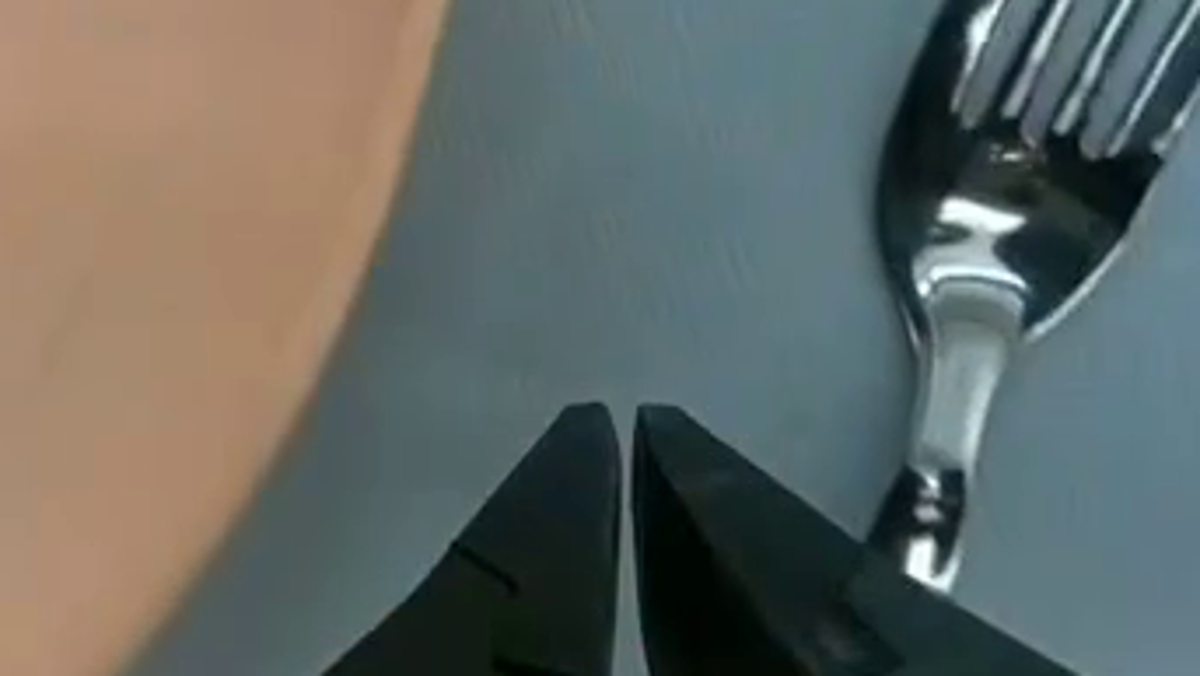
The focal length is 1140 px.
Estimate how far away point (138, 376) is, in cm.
13.2
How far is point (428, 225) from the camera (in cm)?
13.6
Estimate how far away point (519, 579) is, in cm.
7.0
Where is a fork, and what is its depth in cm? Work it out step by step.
Pixel: (1019, 162)
Edges: (947, 3), (1183, 125)
Span in the image = sqrt((1183 - 947)**2 + (125 - 3)**2) = 266 px
Actual span ~ 3.0 cm
Depth = focal length * actual span / span in the image = 1140 * 3.0 / 266 = 12.9 cm
